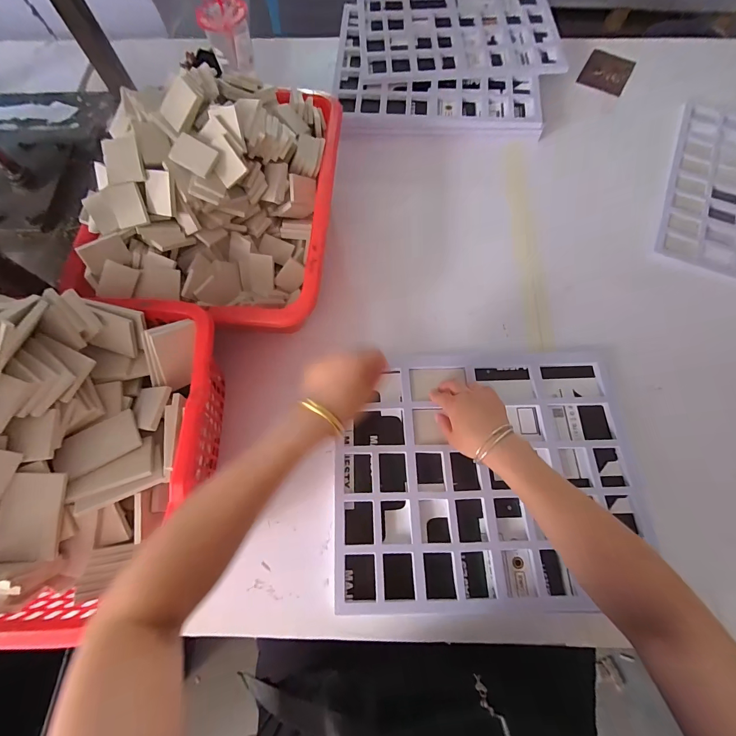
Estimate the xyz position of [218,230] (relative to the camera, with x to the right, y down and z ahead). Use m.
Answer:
(-0.227, -0.209, 0.532)

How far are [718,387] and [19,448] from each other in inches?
42.46

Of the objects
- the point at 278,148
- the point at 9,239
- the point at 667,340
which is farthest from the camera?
the point at 667,340

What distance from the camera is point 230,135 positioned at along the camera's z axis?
462 mm

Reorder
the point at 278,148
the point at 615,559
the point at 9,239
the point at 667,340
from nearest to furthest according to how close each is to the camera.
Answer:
the point at 615,559, the point at 278,148, the point at 9,239, the point at 667,340

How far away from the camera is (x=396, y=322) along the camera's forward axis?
62.5 cm

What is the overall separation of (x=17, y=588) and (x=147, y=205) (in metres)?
0.457

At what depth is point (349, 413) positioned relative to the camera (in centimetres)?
36.6

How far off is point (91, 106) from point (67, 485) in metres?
0.735

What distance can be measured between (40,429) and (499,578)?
0.569 m

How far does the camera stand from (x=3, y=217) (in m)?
0.585

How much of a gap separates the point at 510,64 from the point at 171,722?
1.075 m

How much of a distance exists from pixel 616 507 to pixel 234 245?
684 mm

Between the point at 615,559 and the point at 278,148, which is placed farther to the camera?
the point at 278,148

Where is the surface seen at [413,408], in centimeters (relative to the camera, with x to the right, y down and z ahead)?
(7.0, 6.1, 53.4)

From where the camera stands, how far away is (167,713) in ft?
0.747

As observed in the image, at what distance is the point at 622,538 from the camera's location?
12.88 inches

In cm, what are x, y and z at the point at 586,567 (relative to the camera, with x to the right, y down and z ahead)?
(21.4, 19.6, 34.4)

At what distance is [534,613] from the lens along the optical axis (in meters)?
0.449

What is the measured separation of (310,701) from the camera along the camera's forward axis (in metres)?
0.427

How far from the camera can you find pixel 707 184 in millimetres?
655

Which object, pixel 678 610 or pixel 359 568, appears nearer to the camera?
pixel 678 610

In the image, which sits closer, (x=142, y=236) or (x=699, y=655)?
(x=699, y=655)
